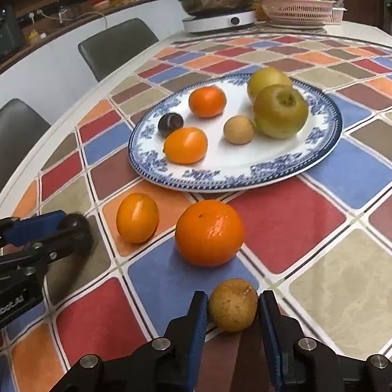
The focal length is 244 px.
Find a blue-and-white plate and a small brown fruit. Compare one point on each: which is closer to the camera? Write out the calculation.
Blue-and-white plate: at (308, 162), depth ≈ 16.8 cm
Small brown fruit: at (232, 305), depth ≈ 10.7 cm
Comparison: 10.7 < 16.8
Closer to the camera: small brown fruit
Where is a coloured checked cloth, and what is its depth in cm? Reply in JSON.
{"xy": [348, 296], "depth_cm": 12.7}
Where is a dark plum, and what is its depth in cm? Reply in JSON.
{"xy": [75, 221], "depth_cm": 15.3}
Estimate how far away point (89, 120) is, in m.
0.319
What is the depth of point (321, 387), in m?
0.054
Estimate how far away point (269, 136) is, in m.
0.207
